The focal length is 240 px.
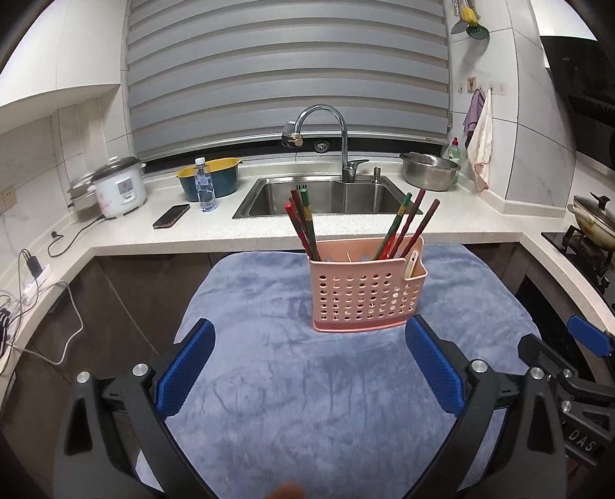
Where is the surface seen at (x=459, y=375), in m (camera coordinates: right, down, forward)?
(0.055, 0.045, 0.064)

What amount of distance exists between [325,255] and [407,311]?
0.573 feet

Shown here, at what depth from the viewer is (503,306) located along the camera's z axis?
0.375m

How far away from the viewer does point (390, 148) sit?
1064mm

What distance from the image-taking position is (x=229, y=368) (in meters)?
0.328

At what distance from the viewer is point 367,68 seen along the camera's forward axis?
2.706 feet

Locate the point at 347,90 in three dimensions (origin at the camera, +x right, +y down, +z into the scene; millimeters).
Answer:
(182, -720, 891)

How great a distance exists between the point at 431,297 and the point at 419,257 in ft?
0.384

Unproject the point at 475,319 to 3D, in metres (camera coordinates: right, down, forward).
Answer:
(0.320, 0.134, 0.358)

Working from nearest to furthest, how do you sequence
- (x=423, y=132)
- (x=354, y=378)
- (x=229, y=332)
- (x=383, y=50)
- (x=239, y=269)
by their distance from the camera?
(x=354, y=378)
(x=229, y=332)
(x=239, y=269)
(x=383, y=50)
(x=423, y=132)

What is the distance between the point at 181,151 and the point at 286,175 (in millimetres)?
574

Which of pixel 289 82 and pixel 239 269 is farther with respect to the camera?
pixel 289 82

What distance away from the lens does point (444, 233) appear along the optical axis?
22.32 inches

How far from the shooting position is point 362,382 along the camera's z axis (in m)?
0.299

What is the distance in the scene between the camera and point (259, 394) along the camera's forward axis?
289mm

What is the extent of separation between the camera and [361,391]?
0.286 metres

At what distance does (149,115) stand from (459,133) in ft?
5.133

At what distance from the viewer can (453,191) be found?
0.852 metres

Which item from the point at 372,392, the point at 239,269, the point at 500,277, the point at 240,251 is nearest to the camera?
the point at 372,392

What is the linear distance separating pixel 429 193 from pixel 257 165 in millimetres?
756

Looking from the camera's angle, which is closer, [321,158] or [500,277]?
[500,277]

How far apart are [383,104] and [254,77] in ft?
1.982

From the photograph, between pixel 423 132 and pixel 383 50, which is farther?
pixel 423 132
